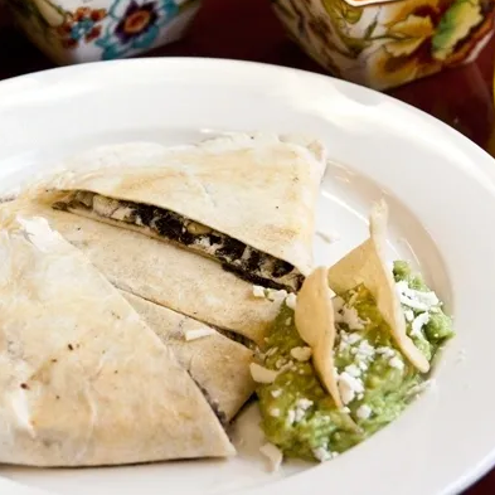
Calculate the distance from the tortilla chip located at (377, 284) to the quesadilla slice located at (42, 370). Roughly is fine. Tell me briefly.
About 14 cm, straight-line.
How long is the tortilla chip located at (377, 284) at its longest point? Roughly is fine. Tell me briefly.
Around 7 cm, longest side.
